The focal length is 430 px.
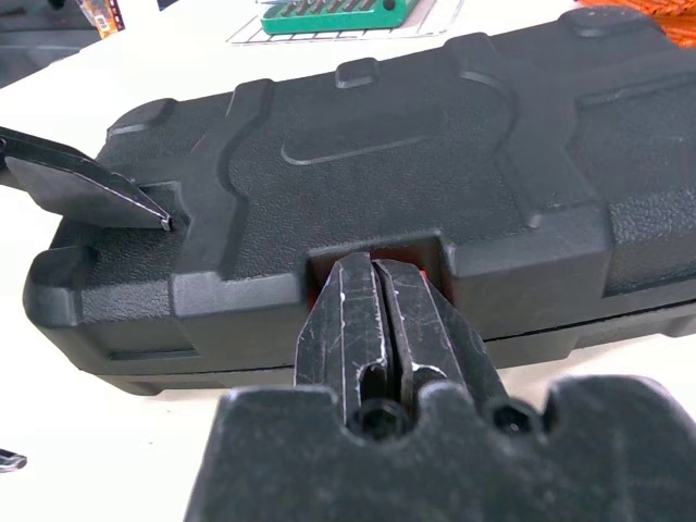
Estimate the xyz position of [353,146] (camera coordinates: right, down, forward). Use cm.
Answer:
(0.4, -3.9, 14.6)

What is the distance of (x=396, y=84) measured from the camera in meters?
0.17

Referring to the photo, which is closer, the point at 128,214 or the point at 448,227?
the point at 448,227

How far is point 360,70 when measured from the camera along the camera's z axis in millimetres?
182

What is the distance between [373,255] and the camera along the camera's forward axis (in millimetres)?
115

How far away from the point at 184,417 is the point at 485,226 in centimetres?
12.5

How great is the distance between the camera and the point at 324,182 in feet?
0.45

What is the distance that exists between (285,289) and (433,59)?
0.12 metres

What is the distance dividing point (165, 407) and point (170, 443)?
19 millimetres

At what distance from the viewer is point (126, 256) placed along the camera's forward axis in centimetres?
13.4

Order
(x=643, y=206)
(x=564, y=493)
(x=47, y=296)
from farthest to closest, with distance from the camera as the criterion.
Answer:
(x=47, y=296) → (x=643, y=206) → (x=564, y=493)

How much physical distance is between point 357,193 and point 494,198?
39mm

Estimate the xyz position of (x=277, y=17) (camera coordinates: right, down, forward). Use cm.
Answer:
(-5.8, -21.8, 38.2)

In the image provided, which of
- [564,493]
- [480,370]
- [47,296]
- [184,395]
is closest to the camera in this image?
[564,493]

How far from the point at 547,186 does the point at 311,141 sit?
0.08 meters

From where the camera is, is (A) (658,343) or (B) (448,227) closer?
(B) (448,227)

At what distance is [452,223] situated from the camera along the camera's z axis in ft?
0.37

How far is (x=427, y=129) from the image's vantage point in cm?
14.3

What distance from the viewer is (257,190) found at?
141mm

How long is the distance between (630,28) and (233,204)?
157mm

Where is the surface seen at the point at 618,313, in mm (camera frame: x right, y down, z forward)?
(75, 14, 115)

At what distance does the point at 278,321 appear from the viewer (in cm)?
11.6

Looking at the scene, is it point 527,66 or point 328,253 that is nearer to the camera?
point 328,253
